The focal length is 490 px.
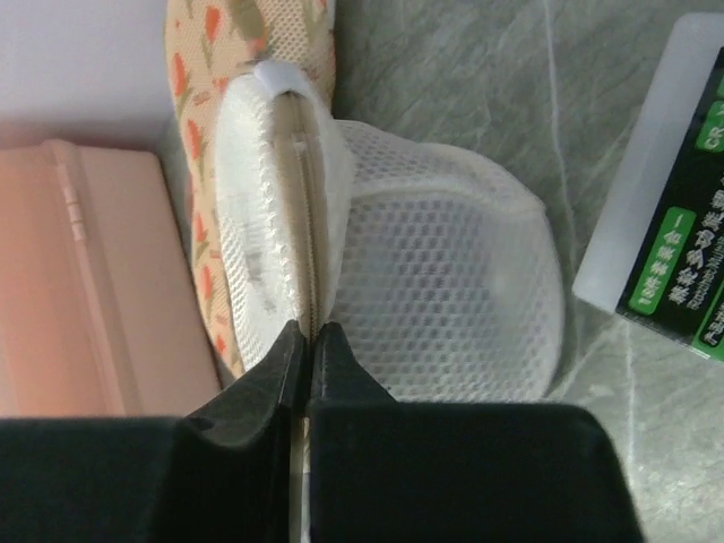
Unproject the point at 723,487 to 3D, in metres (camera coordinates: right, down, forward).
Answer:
(0.126, 0.075, 0.178)

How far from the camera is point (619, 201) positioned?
0.148 metres

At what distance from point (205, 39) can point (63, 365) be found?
0.317 m

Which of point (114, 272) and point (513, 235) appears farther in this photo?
point (114, 272)

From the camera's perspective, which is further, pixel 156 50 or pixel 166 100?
pixel 166 100

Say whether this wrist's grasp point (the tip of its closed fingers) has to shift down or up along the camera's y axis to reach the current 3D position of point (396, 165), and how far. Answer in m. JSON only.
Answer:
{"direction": "up", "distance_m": 0.052}

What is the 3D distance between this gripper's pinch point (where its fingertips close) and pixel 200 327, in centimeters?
41.9

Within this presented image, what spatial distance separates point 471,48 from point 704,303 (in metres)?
0.148

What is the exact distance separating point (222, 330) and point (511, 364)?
26.6cm

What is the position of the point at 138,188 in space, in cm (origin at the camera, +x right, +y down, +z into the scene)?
(-24.6, -9.1, 52.6)

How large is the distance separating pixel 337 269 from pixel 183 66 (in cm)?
28.0

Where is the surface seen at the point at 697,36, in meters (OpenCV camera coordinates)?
(0.084, -0.059, 0.126)

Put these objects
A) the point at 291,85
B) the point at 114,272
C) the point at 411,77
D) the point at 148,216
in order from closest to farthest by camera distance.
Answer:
the point at 291,85 → the point at 411,77 → the point at 114,272 → the point at 148,216

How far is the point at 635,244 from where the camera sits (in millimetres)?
146

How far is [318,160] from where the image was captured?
13.7cm

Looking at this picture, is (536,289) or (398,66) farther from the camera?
(398,66)

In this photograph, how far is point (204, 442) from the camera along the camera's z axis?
0.125ft

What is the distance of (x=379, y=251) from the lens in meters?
0.146

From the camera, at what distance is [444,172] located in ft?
0.534

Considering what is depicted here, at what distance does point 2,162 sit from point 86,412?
0.255 meters

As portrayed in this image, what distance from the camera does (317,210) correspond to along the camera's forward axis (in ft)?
0.441

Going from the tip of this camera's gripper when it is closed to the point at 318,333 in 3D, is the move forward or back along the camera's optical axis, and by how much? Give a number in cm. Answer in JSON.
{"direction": "back", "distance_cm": 2.2}

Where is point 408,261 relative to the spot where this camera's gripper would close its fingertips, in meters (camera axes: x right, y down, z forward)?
(0.028, -0.021, 0.001)

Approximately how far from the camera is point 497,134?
22.2 cm

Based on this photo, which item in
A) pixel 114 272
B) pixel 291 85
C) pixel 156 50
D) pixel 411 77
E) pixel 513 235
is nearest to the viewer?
pixel 291 85

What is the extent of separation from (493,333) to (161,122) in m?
0.479

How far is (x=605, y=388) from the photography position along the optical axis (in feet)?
0.668
